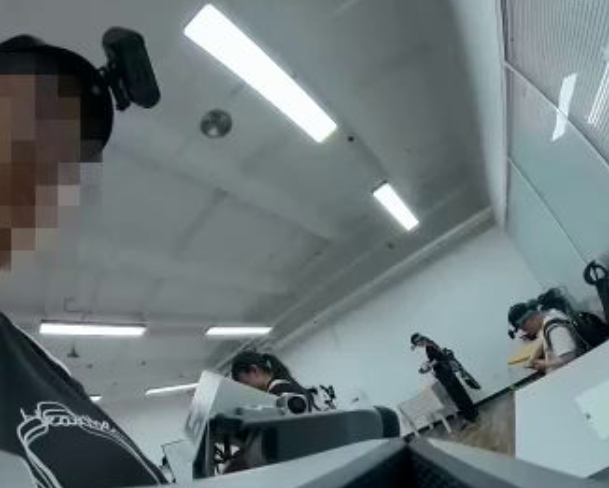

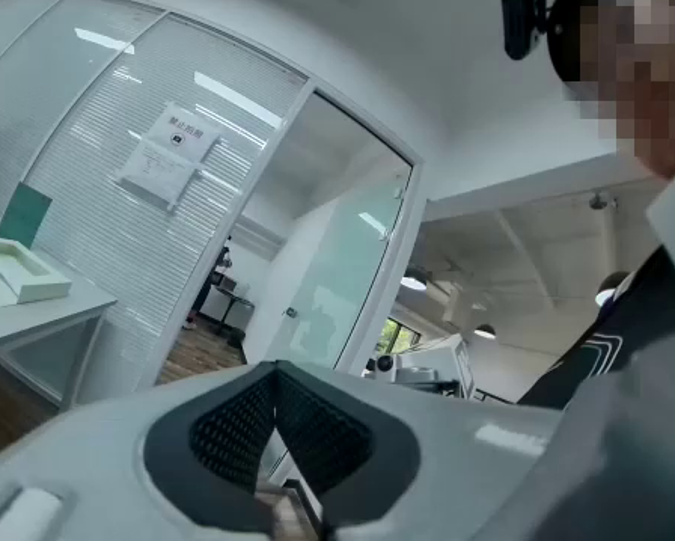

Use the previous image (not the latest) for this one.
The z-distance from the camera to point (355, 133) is 3.47 metres.
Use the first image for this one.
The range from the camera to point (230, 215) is 4.07 metres.
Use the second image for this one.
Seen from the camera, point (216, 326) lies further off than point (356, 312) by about 1.84 metres.
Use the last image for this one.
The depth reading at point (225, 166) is 0.97 metres.
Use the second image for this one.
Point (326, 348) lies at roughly 1.50 metres from the camera.
